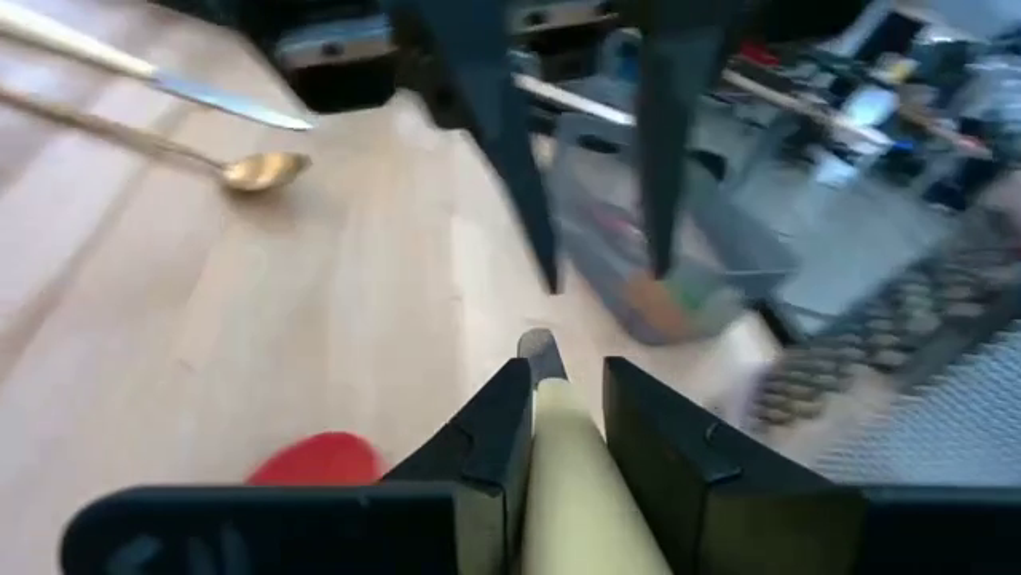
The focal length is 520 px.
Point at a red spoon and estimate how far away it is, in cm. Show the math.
Pixel: (331, 460)
Edges: (270, 458), (378, 458)
Size in pixels = 378 - 270 = 108 px
True size: about 4.2 cm
Depth = focal length * true size / size in pixels = 520 * 4.2 / 108 = 20.2 cm
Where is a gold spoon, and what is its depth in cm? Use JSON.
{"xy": [260, 173], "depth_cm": 31.8}
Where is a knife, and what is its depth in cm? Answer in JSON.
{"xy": [51, 31], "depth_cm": 35.8}
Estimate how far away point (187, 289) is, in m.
0.253
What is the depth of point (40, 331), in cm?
21.1
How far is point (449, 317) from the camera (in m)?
0.314
